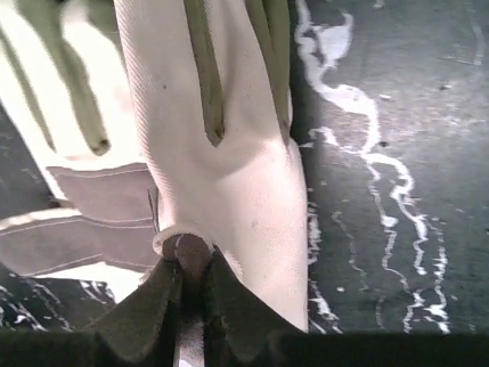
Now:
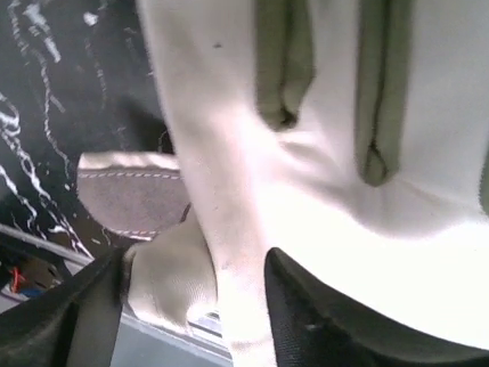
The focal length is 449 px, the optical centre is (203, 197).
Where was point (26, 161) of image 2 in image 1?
out of view
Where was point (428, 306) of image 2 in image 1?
hidden
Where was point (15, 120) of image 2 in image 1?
out of view
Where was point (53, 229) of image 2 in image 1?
[17, 320]
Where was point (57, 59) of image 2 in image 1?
out of view
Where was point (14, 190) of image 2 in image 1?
out of view
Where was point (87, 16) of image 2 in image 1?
out of view
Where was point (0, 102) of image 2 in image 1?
out of view
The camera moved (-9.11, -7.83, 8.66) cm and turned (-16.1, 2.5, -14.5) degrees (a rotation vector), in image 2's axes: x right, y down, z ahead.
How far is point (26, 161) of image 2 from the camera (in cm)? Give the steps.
Match in image 1: out of view, so can't triangulate
Depth by eye ≈ 28.9 cm
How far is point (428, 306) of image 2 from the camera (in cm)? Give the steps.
Match in image 1: hidden, so can't triangulate
Depth by eye ≈ 16.4 cm
